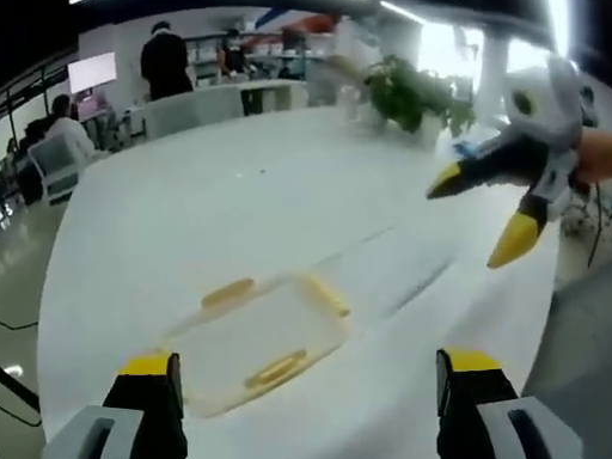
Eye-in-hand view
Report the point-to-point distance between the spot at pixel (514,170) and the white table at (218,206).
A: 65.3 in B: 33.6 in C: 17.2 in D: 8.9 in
C: 17.2 in
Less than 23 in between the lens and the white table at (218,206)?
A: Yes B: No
A: Yes
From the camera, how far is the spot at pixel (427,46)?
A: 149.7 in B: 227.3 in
A: 149.7 in
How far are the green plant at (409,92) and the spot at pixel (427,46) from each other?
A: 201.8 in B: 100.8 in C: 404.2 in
A: 201.8 in
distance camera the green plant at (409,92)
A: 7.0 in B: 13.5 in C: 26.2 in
C: 26.2 in
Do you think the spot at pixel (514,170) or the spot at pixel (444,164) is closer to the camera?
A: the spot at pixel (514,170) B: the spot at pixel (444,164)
A: the spot at pixel (514,170)
